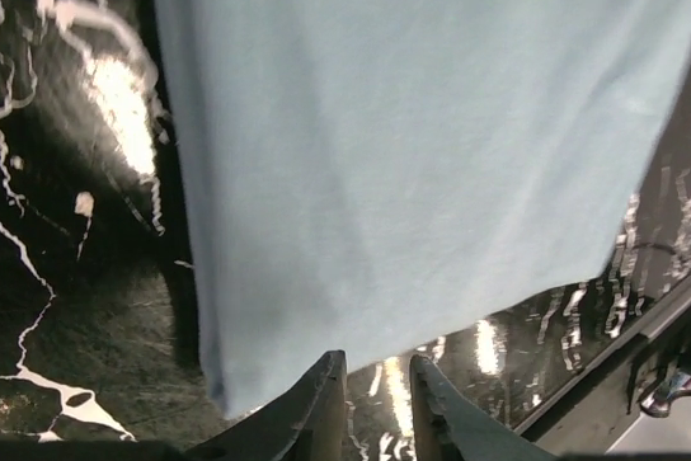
1. Does the cloth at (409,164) appear on the left or right relative to the tool tip?
right
2. The cloth: how far in front of the fingers, along the direction the hand points (cm)?
8
